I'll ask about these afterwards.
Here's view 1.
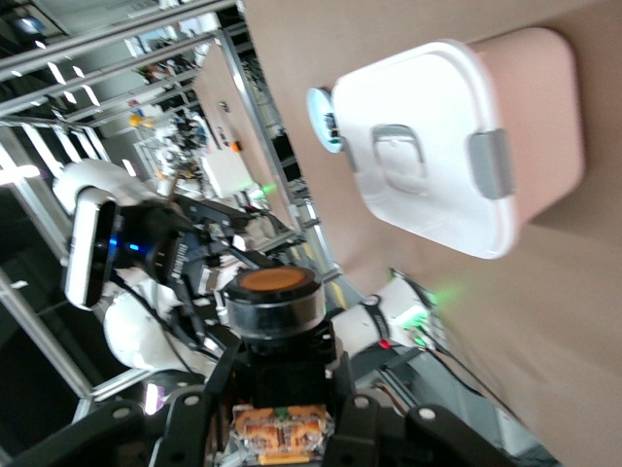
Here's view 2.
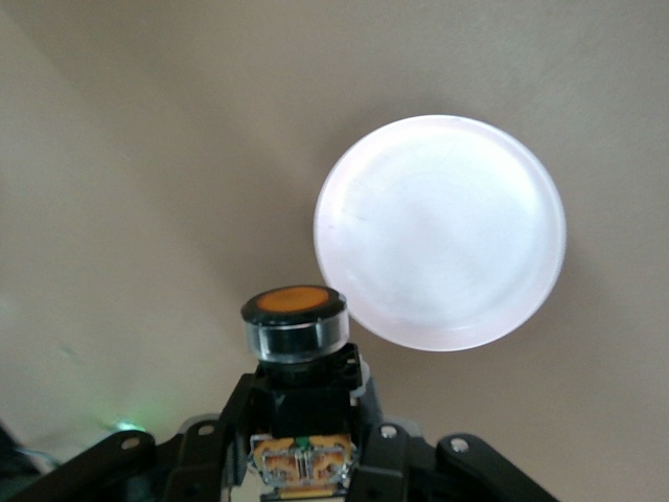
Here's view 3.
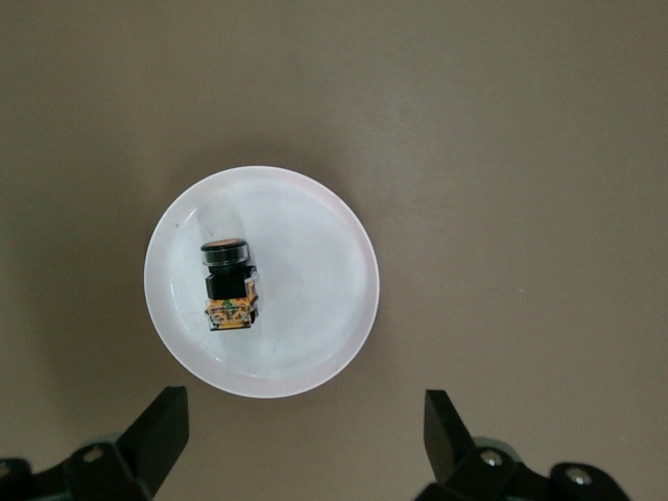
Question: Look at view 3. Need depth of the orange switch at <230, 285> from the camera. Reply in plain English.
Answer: From the lens, the orange switch at <230, 285> is about 30.0cm away.

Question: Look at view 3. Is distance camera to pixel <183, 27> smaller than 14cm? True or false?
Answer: False.

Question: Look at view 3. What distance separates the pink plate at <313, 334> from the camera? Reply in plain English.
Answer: The pink plate at <313, 334> sits 33.2cm from the camera.

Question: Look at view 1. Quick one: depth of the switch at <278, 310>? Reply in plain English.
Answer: The camera depth at the switch at <278, 310> is 12.6cm.

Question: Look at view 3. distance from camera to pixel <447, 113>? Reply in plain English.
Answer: The distance from the camera to pixel <447, 113> is 30.9cm.

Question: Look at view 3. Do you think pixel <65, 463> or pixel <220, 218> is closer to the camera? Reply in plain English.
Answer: Comparing pixel <65, 463> and pixel <220, 218>, the smaller distance from the camera belongs to pixel <65, 463>.

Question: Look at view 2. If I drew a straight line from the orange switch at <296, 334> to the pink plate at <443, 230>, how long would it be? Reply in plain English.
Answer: The real-world distance between the orange switch at <296, 334> and the pink plate at <443, 230> is approximately 21.8cm.

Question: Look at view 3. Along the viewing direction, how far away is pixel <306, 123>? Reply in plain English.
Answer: The estimated depth of pixel <306, 123> from the camera is 31.3cm.

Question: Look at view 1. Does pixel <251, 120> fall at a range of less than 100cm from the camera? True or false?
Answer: False.

